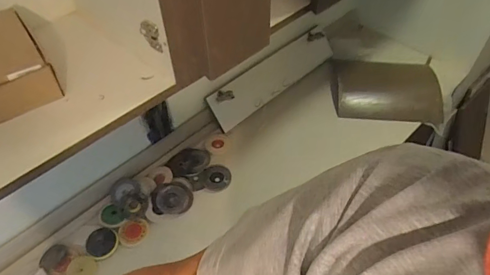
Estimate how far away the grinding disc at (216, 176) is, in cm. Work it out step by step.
Edges: (201, 178), (231, 178)
Actual span ≈ 10.6 cm
Span in the image = 231 − 201 = 30 px
Focal length ≈ 370 px
Distance = focal length × actual span / span in the image = 370 × 10.6 / 30 = 130.7 cm
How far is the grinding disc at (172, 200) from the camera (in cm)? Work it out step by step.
Edges: (151, 198), (193, 198)
Actual span ≈ 13.8 cm
Span in the image = 193 − 151 = 42 px
Distance = focal length × actual span / span in the image = 370 × 13.8 / 42 = 121.6 cm
